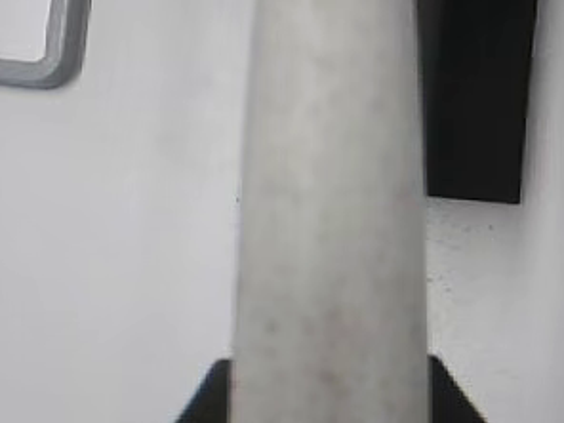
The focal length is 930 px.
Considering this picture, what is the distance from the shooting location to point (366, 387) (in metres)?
0.08

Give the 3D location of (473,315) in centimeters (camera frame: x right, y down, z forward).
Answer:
(6.6, 3.6, 31.9)

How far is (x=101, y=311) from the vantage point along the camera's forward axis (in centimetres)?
34.9

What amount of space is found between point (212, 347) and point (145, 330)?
0.03 meters

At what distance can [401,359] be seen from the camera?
0.08 meters

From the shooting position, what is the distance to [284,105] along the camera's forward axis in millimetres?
83

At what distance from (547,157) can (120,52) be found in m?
0.16

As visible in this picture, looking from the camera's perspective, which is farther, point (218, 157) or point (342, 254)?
point (218, 157)

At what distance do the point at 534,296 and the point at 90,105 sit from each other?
17.6 cm

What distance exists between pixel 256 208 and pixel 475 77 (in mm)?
248

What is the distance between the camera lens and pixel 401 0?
0.283 ft

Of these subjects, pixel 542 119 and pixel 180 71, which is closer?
pixel 542 119

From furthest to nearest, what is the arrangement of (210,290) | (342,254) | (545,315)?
(210,290) → (545,315) → (342,254)

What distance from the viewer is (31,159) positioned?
1.174 feet

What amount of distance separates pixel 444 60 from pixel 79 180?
0.463ft

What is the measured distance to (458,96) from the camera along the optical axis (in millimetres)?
318

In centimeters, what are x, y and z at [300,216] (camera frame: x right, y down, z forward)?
(0.2, 0.0, 8.1)

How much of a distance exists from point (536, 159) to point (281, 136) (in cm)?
25.0

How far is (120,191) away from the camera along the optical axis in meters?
0.35

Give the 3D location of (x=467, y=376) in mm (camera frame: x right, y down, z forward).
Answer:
(64, 57, 318)

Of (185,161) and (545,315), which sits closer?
(545,315)

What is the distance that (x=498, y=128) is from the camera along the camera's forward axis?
31.6 centimetres

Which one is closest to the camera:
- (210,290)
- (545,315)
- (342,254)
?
(342,254)
